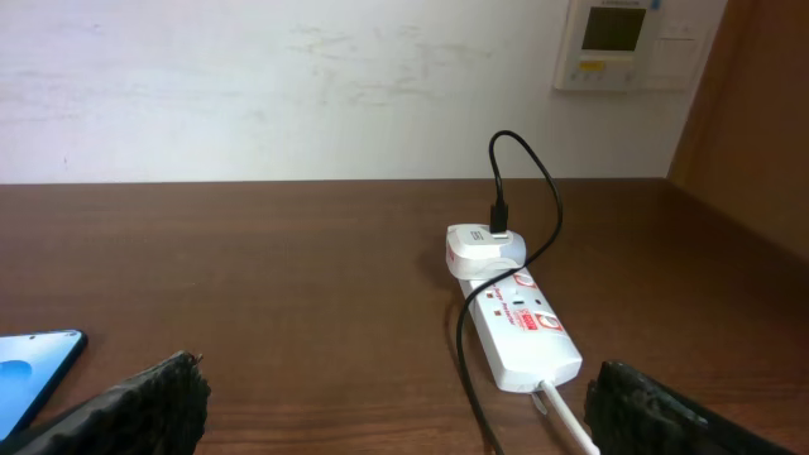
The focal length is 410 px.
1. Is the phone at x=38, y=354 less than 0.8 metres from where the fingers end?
Yes.
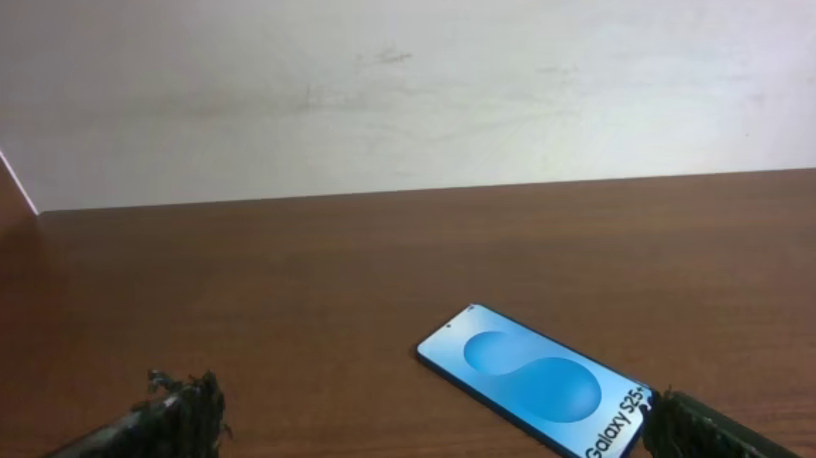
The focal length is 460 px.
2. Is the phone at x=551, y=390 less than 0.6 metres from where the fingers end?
Yes.
